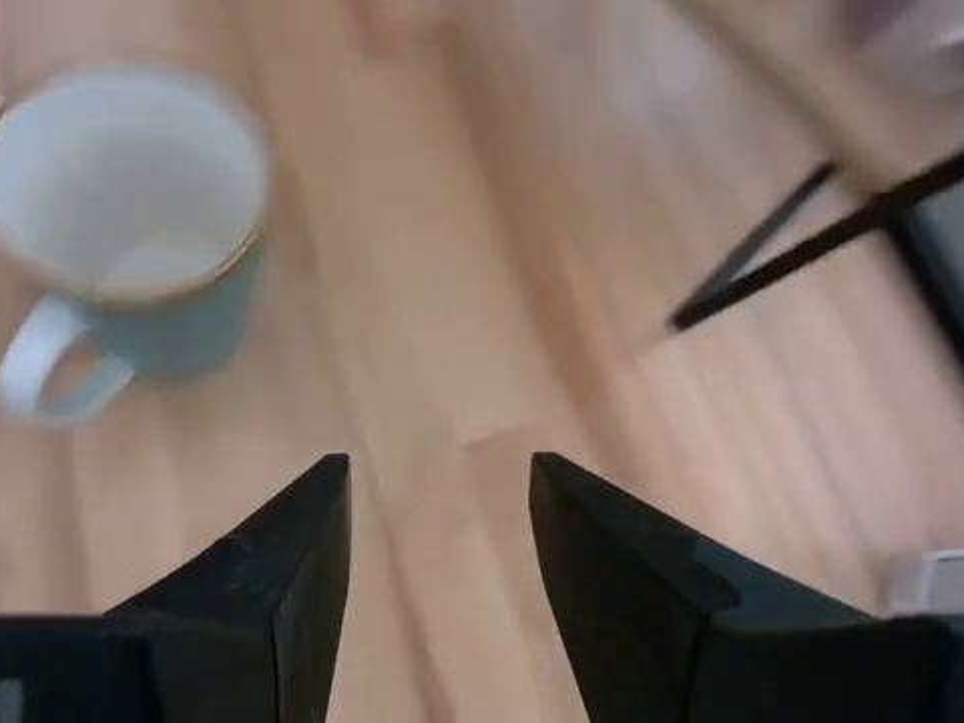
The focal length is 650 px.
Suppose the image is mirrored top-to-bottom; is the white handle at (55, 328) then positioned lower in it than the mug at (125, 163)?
no
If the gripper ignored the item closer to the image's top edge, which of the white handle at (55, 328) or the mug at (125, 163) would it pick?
the white handle
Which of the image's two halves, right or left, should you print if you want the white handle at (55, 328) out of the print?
right
